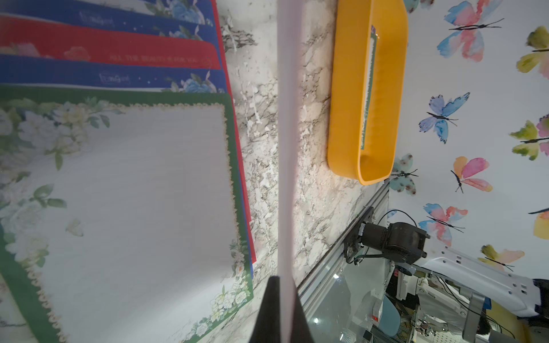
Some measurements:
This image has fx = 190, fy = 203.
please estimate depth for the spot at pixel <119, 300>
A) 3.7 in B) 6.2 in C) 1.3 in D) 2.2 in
B
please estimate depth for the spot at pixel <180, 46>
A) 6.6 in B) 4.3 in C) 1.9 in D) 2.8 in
A
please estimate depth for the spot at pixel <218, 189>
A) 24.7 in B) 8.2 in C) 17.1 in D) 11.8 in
B
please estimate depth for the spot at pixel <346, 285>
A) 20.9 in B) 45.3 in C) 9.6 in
A
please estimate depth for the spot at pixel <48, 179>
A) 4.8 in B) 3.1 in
A
